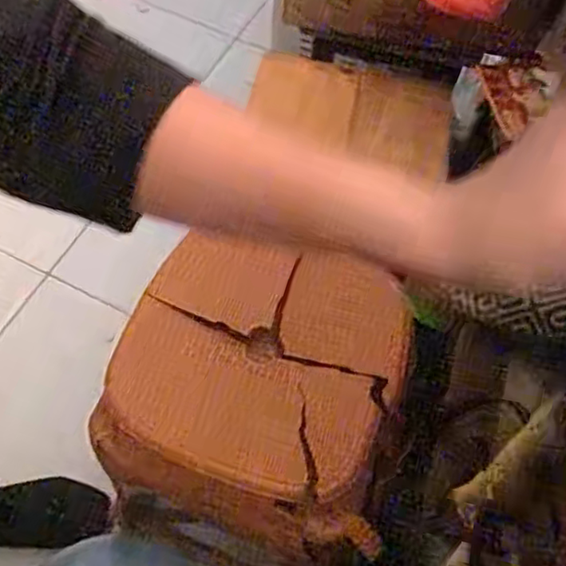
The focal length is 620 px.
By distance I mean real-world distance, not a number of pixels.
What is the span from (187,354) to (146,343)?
0.147 ft

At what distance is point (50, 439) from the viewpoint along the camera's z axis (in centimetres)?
121.7

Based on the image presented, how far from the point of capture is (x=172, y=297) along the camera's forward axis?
677mm

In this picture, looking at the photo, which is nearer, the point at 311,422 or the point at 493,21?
the point at 311,422

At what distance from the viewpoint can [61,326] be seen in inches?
49.95

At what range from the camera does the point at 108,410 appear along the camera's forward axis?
25.19 inches

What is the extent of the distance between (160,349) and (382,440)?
0.249 meters

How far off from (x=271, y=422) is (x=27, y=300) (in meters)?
0.811

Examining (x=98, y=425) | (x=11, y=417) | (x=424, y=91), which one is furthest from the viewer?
(x=11, y=417)

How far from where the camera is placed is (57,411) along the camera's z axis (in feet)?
4.048

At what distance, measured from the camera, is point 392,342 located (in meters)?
0.653

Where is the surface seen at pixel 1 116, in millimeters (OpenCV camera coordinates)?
(-134, -80, 292)

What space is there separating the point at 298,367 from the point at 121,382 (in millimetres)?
184

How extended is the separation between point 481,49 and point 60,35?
701mm

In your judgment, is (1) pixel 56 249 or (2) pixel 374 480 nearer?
(2) pixel 374 480

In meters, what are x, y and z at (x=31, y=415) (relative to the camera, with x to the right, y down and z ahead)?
(-0.482, 0.252, 1.229)

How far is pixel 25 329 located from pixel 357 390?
2.790ft

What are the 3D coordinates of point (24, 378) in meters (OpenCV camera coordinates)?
(-0.508, 0.187, 1.253)

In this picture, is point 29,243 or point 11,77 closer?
point 11,77

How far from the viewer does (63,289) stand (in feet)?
4.198

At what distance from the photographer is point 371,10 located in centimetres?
89.6

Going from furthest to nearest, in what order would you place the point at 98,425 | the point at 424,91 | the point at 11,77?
the point at 424,91 > the point at 98,425 > the point at 11,77

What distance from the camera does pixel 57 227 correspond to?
1287mm
